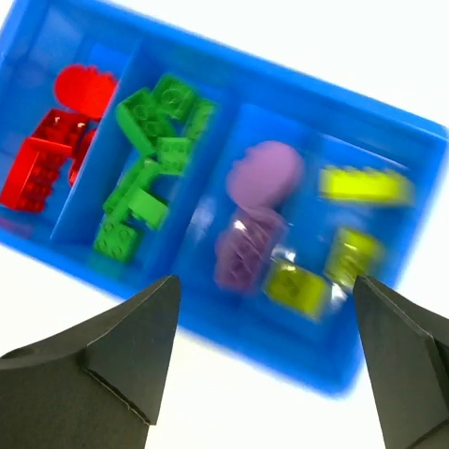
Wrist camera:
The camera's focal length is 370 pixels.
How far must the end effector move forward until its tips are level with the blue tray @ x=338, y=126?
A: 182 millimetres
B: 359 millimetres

A

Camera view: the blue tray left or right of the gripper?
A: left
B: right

B

